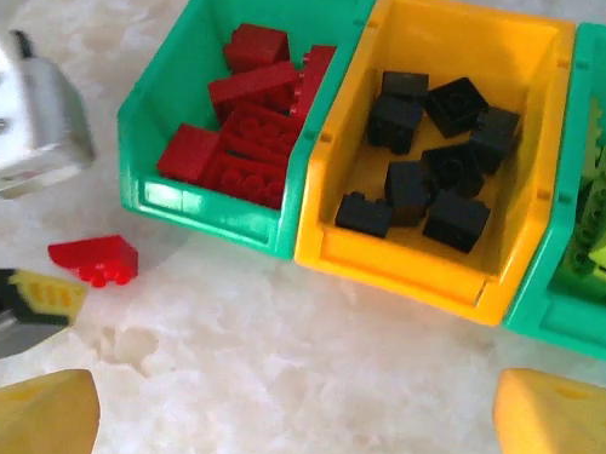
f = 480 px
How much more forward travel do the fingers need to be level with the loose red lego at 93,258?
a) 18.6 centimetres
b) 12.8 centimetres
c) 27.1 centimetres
a)
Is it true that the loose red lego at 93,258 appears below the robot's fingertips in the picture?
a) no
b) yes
a)
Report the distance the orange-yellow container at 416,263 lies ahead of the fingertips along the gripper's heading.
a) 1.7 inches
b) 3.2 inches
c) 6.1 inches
c)
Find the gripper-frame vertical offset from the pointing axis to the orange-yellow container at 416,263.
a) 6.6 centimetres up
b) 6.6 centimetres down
b)
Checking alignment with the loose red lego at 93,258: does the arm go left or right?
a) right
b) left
b)
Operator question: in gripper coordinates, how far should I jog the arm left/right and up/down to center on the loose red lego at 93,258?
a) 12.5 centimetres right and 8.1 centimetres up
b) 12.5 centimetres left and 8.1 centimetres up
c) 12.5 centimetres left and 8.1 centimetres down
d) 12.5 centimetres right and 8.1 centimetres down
c)
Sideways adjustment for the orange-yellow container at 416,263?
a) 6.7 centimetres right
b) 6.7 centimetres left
a)
